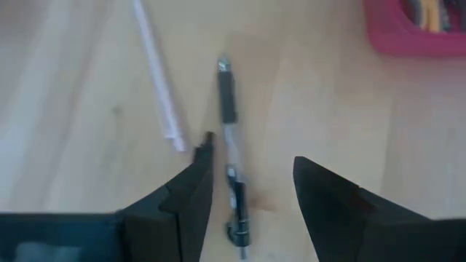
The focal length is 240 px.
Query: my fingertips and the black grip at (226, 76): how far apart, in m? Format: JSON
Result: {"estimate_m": 0.091}
